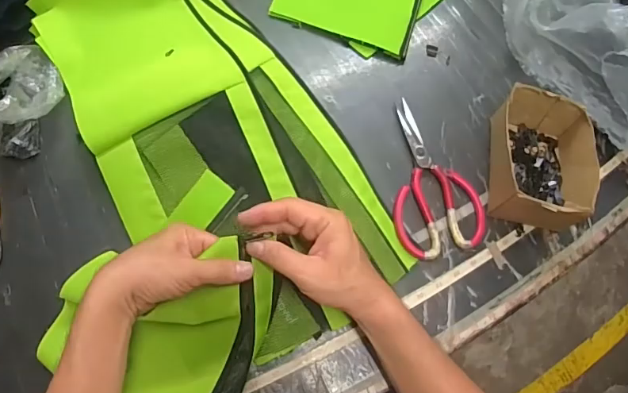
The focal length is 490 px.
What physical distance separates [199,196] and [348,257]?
0.181 metres

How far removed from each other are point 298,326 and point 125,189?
24.0cm

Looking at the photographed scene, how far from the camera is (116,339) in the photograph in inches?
15.34

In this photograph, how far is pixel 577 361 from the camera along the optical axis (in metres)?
1.206

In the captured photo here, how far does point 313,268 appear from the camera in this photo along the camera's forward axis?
1.447ft

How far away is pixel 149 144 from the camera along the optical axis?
1.684 feet

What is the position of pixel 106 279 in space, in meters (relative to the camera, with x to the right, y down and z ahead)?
(-0.177, 0.072, 0.387)

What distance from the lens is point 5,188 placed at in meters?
0.522

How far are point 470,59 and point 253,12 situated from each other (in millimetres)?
305

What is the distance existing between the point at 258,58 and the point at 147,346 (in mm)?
349

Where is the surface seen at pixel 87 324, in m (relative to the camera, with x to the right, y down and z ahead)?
(-0.190, 0.111, 0.372)

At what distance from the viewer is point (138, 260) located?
39.8 centimetres

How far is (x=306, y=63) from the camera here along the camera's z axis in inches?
24.02

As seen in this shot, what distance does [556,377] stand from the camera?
3.936 ft

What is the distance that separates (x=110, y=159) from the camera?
50.8cm

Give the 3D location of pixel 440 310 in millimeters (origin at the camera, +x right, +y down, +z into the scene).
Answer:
(144, 124, 520)
